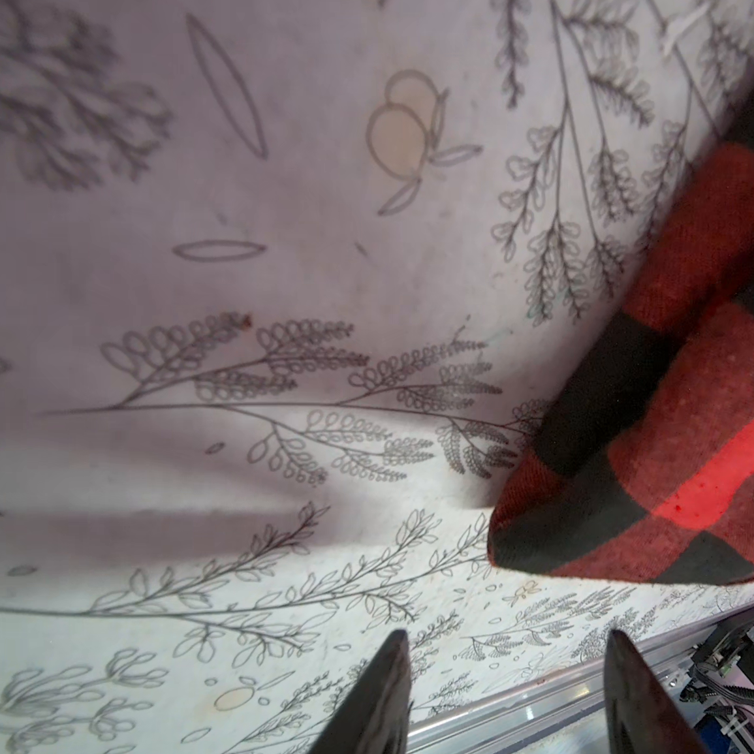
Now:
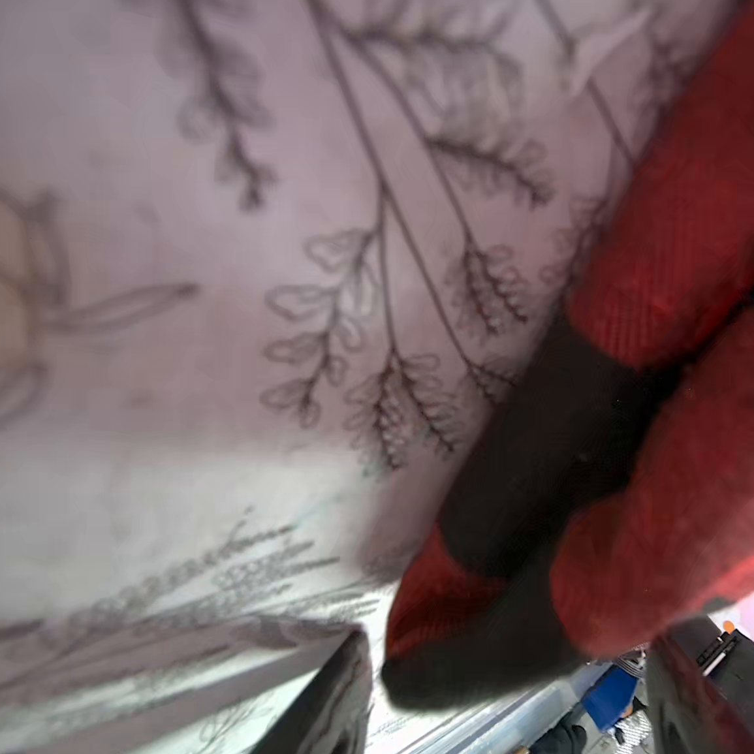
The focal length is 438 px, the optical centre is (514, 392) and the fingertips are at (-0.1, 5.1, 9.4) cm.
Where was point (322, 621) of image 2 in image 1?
[482, 455]
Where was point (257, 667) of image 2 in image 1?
[439, 479]
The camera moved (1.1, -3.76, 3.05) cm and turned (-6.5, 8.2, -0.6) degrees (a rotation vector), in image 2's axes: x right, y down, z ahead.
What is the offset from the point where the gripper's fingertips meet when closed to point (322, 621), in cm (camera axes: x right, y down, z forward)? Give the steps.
Same point in image 1: (482, 455)
Lens distortion: small
Corrected for the turn = (482, 455) rotated by (6.5, -8.2, 0.6) degrees = (418, 405)
Shift in y = 405 − 621 = -216 px
Pixels from centre = 405 − 392 = 13 px
Depth = (focal length × move down − pixels from centre × move ahead) / shift = (438 × (-3.76) − 13 × 3.05) / (-216) = (-1646.88 − 39.65) / (-216) = -1686.53 / (-216) = 7.8 cm
Right of the camera ≈ -3.4 cm
Down from the camera ≈ 3.8 cm
Offset = (right, down, depth) − fingertips = (-3.4, 3.8, 7.8) − (-0.1, 5.1, 9.4) = (-3.3, -1.3, -1.6) cm
Between the fingers? no
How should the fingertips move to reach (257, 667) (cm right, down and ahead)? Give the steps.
Same point in image 1: (439, 479)
Lens distortion: small
Corrected for the turn = (439, 479) rotated by (6.5, -8.2, 0.6) degrees = (373, 429)
Shift in y = 429 − 667 = -238 px
Pixels from centre = 429 − 392 = 37 px
Depth = (focal length × move down − pixels from centre × move ahead) / shift = (438 × (-3.76) − 37 × 3.05) / (-238) = (-1646.88 − 112.85) / (-238) = -1759.73 / (-238) = 7.4 cm
Right of the camera ≈ -4.3 cm
Down from the camera ≈ 4.3 cm
Offset = (right, down, depth) − fingertips = (-4.3, 4.3, 7.4) − (-0.1, 5.1, 9.4) = (-4.2, -0.8, -2.0) cm
Between the fingers? maybe
